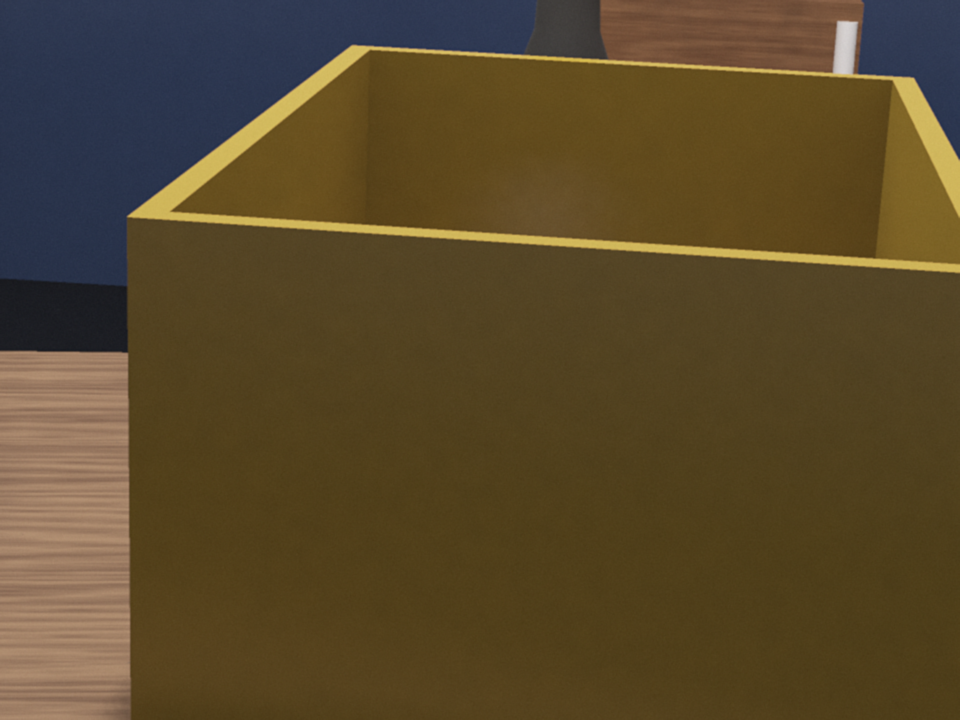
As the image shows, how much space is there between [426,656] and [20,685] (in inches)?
5.84

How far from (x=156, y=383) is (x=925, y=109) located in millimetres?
386

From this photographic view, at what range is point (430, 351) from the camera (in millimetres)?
617

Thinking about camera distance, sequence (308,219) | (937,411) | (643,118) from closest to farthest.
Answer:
(937,411) → (308,219) → (643,118)

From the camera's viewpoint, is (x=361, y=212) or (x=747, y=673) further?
(x=361, y=212)

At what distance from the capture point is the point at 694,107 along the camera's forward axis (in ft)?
3.142

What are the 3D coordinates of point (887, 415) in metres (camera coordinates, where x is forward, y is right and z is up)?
(0.606, 0.118, -0.016)

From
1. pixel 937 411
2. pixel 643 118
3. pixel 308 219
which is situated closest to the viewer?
pixel 937 411

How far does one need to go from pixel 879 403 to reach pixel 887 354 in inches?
0.59

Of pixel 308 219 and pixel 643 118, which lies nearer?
pixel 308 219

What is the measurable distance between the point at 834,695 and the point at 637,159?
38.9 cm

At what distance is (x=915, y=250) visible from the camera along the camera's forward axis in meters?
0.791

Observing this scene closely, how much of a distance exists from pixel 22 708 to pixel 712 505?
23.8 centimetres

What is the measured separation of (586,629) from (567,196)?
0.376 m

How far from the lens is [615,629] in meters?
0.634

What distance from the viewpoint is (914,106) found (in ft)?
2.866

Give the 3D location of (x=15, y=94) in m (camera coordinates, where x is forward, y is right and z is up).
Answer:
(4.445, -0.990, 0.566)

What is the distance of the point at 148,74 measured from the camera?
14.466 ft

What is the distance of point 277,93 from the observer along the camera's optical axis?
4398mm

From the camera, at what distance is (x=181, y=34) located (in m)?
4.379

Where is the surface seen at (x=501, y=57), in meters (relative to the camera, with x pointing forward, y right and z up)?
(0.962, 0.010, 0.140)

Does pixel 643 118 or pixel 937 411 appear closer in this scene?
pixel 937 411

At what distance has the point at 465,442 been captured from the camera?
0.623 meters
